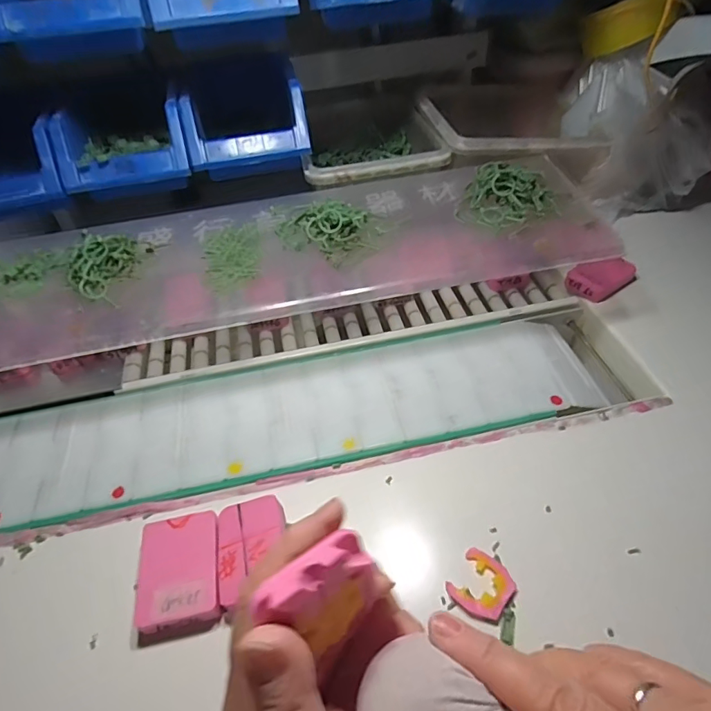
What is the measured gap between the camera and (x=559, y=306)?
518 mm

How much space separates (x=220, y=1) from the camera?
1.315ft

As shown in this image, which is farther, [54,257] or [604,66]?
[604,66]

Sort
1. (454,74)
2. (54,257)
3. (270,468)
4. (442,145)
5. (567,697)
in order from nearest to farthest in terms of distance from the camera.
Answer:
1. (567,697)
2. (270,468)
3. (54,257)
4. (442,145)
5. (454,74)

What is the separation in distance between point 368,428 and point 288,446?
7.1 centimetres

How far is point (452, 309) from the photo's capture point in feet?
1.734

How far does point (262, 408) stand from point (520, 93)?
1.772ft

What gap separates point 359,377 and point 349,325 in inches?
3.47

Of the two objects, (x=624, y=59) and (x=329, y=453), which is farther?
(x=624, y=59)

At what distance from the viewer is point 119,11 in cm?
39.0

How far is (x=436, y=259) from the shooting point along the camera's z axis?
53.4 cm

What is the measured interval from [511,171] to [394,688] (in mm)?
433

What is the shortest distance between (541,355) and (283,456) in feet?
0.862

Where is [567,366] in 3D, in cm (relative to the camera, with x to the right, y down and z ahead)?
(20.5, 1.1, 45.8)

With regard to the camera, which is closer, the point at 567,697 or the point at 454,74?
the point at 567,697

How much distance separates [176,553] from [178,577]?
1.7cm

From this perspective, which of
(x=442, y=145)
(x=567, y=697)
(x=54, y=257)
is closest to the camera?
(x=567, y=697)

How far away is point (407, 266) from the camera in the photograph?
53.2cm

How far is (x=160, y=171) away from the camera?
0.479 meters

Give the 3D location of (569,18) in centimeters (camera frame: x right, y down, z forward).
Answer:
(24.7, -38.9, 54.7)

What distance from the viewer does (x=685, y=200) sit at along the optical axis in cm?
62.4

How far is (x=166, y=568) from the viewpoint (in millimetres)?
329

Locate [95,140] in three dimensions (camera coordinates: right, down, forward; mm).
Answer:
(-297, -245, 540)
